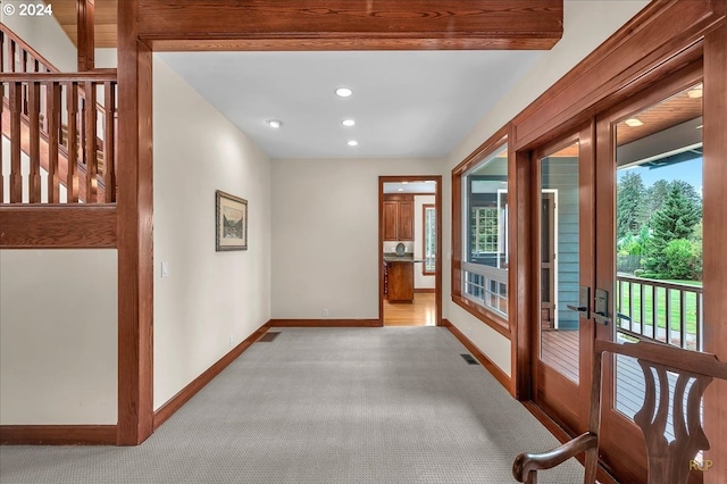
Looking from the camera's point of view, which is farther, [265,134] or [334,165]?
[334,165]

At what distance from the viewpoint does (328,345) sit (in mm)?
4266

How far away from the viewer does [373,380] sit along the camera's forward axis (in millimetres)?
3182

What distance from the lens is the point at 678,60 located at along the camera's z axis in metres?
1.44

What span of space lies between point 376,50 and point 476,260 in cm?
288

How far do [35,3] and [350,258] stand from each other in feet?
14.7

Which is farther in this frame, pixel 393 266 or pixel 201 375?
pixel 393 266

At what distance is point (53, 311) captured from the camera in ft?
7.10

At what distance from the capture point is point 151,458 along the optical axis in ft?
6.65

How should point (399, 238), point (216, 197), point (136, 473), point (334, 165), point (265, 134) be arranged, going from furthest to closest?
1. point (399, 238)
2. point (334, 165)
3. point (265, 134)
4. point (216, 197)
5. point (136, 473)

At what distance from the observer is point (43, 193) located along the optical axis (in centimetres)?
276

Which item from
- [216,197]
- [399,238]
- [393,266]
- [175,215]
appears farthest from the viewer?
[399,238]

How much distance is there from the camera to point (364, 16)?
6.94 feet

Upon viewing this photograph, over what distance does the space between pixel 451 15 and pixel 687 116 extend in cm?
137

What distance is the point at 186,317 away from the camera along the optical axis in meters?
2.79

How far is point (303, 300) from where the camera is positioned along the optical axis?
5.30 m

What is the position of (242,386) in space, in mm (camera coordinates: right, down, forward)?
(-1088, 1303, 3049)

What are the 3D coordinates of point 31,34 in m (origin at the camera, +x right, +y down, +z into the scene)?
(-3.25, -2.03, 3.31)

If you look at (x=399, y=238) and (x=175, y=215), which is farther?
(x=399, y=238)

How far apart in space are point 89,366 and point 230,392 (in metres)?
1.10

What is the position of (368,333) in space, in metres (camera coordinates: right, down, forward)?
(0.07, 1.32, 4.88)

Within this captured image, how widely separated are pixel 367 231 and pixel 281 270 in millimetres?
1494

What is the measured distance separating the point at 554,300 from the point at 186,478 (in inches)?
105
